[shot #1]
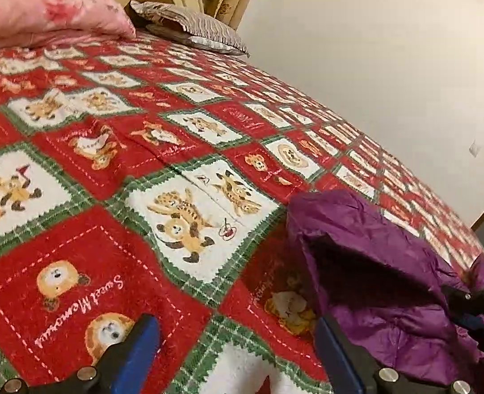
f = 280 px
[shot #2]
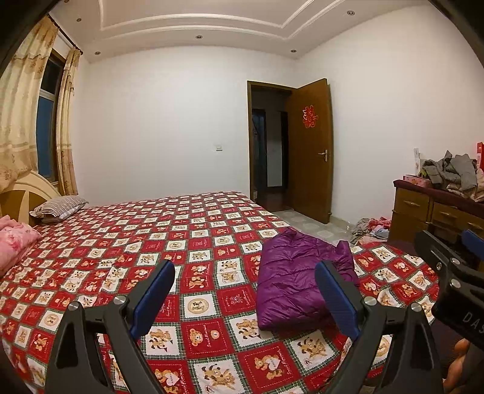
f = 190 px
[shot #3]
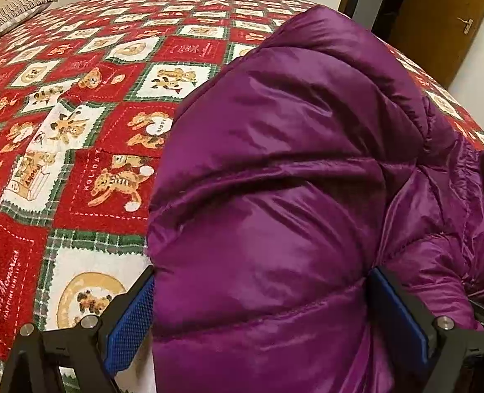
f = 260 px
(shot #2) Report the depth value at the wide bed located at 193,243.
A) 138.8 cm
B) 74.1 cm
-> B
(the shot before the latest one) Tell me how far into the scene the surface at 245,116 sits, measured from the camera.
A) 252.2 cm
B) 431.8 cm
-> A
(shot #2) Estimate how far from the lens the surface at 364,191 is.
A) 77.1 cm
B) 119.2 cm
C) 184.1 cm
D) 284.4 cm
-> C
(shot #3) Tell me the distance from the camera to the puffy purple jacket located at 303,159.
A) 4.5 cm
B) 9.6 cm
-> B
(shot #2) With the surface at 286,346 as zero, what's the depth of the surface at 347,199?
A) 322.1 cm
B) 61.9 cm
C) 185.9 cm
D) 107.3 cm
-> C
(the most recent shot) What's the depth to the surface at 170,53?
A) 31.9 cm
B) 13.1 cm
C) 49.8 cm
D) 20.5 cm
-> A
